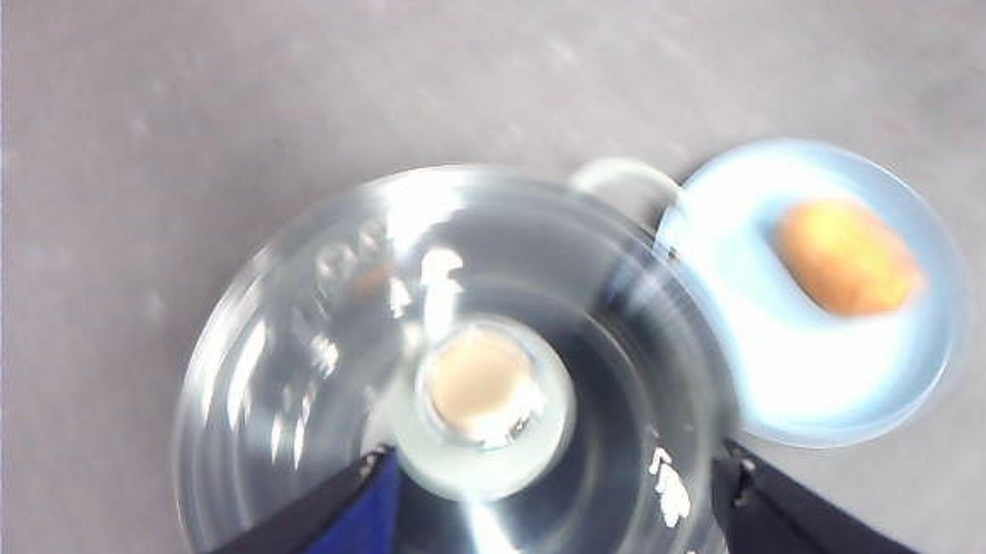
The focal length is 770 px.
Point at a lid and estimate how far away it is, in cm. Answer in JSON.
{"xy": [459, 430], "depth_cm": 28.0}
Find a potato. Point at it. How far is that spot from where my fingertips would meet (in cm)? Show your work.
Where the fingertips would meet: at (556, 467), depth ≈ 13.3 cm
Potato: at (845, 257), depth ≈ 46.9 cm
Ahead = object depth − fingertip depth = 46.9 − 13.3 = 33.6 cm
Right of the fingertips ≈ 17.5 cm
Down from the fingertips ≈ -6.0 cm
Distance = √(ahead² + right² + down²) = √(33.6² + 17.5² + (-6.0)²) = 38.4 cm
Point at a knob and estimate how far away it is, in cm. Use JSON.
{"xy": [476, 386], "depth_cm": 28.1}
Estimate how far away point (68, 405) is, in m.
0.46
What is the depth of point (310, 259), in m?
0.35
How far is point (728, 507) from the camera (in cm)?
10.6
